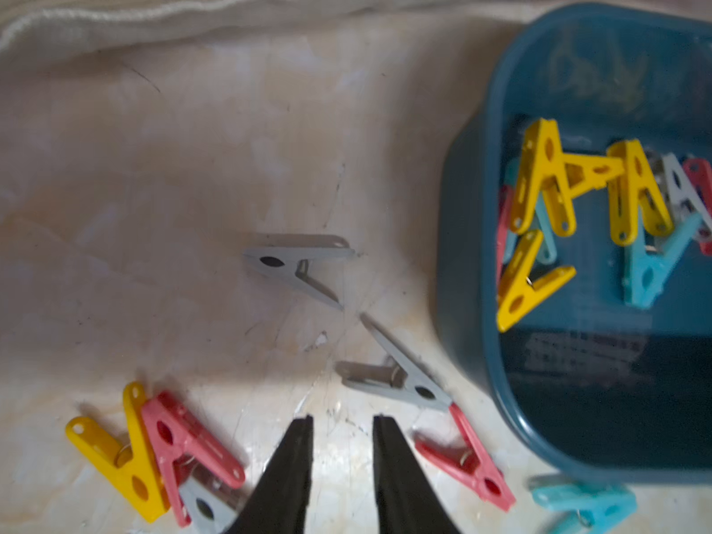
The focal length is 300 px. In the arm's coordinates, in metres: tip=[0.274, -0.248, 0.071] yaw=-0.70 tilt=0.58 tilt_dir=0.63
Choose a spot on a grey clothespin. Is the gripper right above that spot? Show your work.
Grey clothespin: pixel (399, 375)
Where the gripper would land: (321, 379)
Gap right in the picture ≈ 0.039 m
Gap up in the picture ≈ 0.003 m
Picture right, in the arm's axes = (cos(yaw), sin(yaw)) = (cos(-0.70), sin(-0.70)) = (0.765, -0.644)
Picture up, in the arm's axes = (-sin(yaw), cos(yaw)) = (0.644, 0.765)
Move = gap right × picture right + gap up × picture up = 0.039 × (0.765, -0.644) + 0.003 × (0.644, 0.765) = (0.032, -0.023) m
Target = tip + move = (0.274, -0.248) + (0.032, -0.023) = (0.306, -0.271) m
Distance to move = √(0.032² + (-0.023)²) = 0.039 m
Lined up (within 0.02 m)? 0.039 ≥ 0.02, so no
